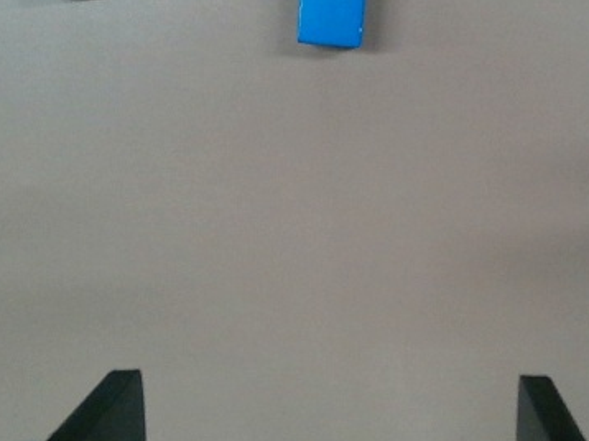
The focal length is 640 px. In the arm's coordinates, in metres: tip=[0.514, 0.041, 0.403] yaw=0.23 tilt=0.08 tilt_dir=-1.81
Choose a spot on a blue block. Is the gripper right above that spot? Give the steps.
Blue block: pixel (329, 4)
Going straight down, the gripper lands at: (378, 141)
Offset right in the image ≈ -0.034 m
Offset up in the image ≈ 0.117 m
Image right, in the arm's axes = (cos(yaw), sin(yaw)) = (cos(0.23), sin(0.23)) = (0.974, 0.228)
Image up, in the arm's axes = (-sin(yaw), cos(yaw)) = (-0.228, 0.974)
Move = offset right × image right + offset up × image up = -0.034 × (0.974, 0.228) + 0.117 × (-0.228, 0.974) = (-0.060, 0.106) m
Goal = tip + move = (0.514, 0.041) + (-0.060, 0.106) = (0.454, 0.147) m
Length of the move = √((-0.060)² + 0.106²) = 0.122 m
Lined up (within 0.02 m)? 0.122 ≥ 0.02, so no
